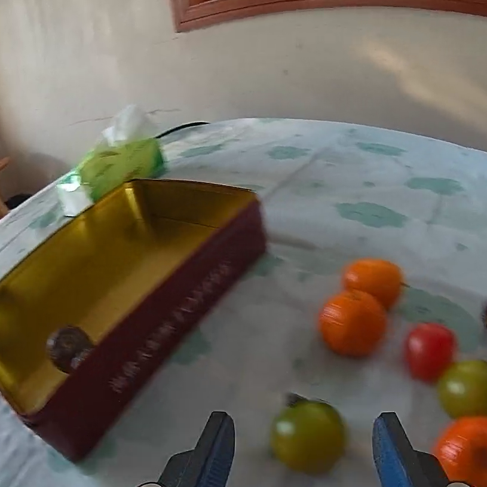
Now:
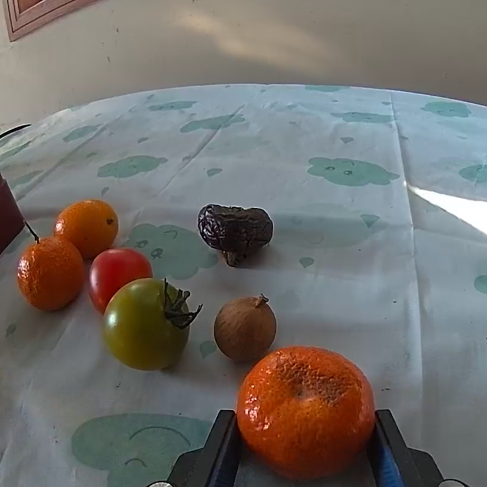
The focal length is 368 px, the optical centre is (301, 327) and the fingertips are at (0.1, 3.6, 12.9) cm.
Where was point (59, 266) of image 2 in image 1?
[375, 322]
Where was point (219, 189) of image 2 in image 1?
[471, 268]
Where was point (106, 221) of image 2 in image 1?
[400, 284]
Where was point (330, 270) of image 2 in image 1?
out of view
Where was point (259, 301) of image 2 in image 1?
out of view
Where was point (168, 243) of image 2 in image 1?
[448, 316]
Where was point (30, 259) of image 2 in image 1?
[346, 310]
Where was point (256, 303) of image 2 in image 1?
out of view
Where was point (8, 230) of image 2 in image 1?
[258, 251]
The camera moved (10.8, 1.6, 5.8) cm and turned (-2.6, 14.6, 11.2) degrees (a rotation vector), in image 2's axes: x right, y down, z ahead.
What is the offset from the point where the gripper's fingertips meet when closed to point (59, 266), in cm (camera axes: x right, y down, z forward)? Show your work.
Same point in image 1: (375, 322)
Lens distortion: too large to triangulate
Estimated depth ~ 15.3 cm
Right of the camera ~ -12.1 cm
Down from the camera ~ -3.1 cm
From the fingertips = (right, down, depth) - fingertips = (-12.1, -3.1, 15.3) - (0.1, 3.6, 12.9) = (-12.2, -6.7, 2.4) cm
If I closed now, would that point be between the fingertips? no
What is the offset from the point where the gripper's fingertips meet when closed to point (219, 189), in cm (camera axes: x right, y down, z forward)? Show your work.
Same point in image 1: (471, 268)
Lens distortion: too large to triangulate
Estimated depth ~ 23.4 cm
Right of the camera ~ -5.6 cm
Down from the camera ~ -9.4 cm
From the fingertips = (right, down, depth) - fingertips = (-5.6, -9.4, 23.4) - (0.1, 3.6, 12.9) = (-5.7, -13.0, 10.5) cm
If I closed now, would that point be between the fingertips? no
